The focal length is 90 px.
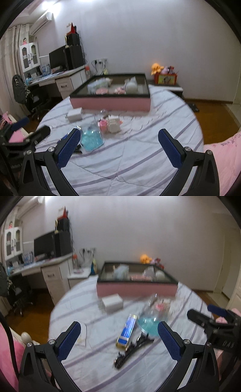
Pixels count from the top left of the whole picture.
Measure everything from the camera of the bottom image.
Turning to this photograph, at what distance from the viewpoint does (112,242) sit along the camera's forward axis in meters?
1.207

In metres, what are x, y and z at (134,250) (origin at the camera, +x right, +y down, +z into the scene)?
(0.247, -0.689, 1.285)

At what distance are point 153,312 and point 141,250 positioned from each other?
132.2 cm

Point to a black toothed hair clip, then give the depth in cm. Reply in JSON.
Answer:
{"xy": [132, 349], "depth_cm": 13.9}

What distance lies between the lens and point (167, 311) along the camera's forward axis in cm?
20.9

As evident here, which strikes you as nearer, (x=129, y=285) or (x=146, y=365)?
(x=146, y=365)

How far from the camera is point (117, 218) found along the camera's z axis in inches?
39.48

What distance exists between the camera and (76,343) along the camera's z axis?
14.6cm

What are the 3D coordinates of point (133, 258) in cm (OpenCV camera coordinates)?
(23.7, -57.3, 136.2)

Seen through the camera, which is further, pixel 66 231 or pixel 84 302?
pixel 66 231

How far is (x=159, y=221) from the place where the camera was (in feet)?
3.316

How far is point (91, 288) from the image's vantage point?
1.053ft

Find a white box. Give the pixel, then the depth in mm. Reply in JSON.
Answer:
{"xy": [112, 302], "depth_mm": 228}

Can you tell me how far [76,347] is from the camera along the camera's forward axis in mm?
138

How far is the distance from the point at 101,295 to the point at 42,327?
119.4 centimetres

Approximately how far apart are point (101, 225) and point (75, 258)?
0.624 meters

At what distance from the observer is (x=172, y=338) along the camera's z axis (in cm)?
6.9

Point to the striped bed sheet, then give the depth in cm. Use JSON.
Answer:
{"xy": [93, 362], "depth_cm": 11.9}

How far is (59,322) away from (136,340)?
17.6 cm
